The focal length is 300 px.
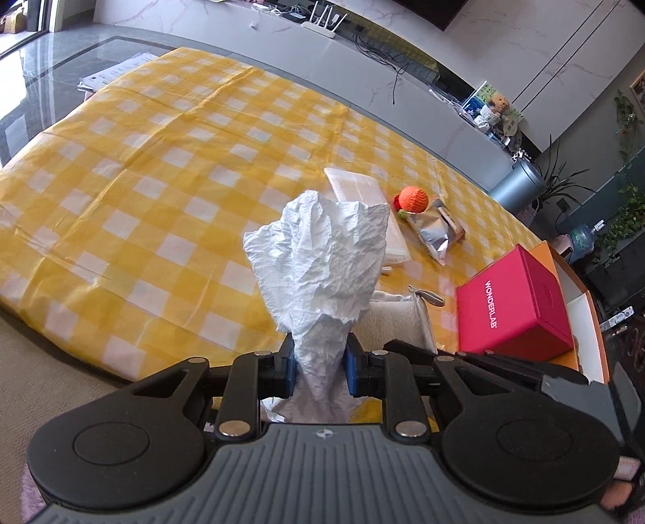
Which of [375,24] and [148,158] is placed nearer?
[148,158]

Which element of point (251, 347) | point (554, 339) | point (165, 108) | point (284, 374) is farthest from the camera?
point (165, 108)

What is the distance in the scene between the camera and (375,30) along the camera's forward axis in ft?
4.528

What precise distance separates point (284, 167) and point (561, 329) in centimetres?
40.7

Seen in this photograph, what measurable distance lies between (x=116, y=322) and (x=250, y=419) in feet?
0.642

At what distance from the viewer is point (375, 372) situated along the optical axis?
9.9cm

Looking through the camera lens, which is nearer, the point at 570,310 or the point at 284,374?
the point at 284,374

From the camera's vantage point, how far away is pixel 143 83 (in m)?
0.344

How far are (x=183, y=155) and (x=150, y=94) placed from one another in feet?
0.534

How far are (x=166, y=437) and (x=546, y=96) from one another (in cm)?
237.1

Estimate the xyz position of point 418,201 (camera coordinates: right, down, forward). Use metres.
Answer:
(0.132, -0.095, 0.393)

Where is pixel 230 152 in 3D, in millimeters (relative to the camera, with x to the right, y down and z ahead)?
(-115, -146, 341)

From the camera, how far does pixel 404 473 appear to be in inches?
1.81

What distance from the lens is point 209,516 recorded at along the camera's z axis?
0.034 meters

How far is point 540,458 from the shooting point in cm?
4.0

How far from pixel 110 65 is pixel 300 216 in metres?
1.666

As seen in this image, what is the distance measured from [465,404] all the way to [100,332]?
0.793 ft

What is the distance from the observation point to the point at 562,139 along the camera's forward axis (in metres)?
1.551

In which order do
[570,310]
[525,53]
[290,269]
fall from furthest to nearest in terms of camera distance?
1. [525,53]
2. [570,310]
3. [290,269]

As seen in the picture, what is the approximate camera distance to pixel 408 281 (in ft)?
1.186

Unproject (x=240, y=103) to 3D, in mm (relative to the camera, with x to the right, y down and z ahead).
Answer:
(-130, -262, 408)

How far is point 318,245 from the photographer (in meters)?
0.123
